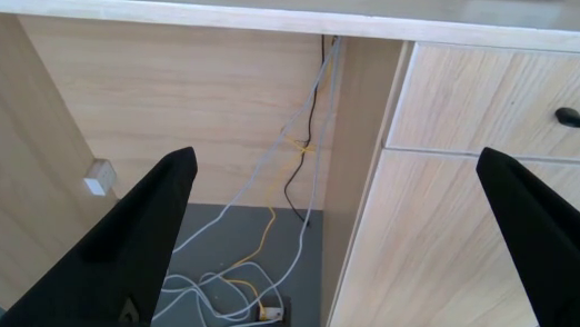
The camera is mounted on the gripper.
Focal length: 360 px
Which sits further from the lens, point (x=179, y=315) or point (x=518, y=25)? Tell me briefly.
Point (x=179, y=315) is the more distant one.
Estimate the distance that separates point (x=518, y=25) and point (x=491, y=76). No need to be exact. Tell me briefly.
About 4 centimetres, straight-line.
What distance is point (x=202, y=72) from the camera at? No need to be exact. Tell me briefly.
It's about 100 centimetres away.
How far off is point (x=462, y=314) from whoever took this picture? No need to be exact. Tell me briefly.
The camera is 70 centimetres from point (x=462, y=314).
Point (x=78, y=192) is how far from the camera? No need to be exact. Tell me briefly.
120 centimetres.
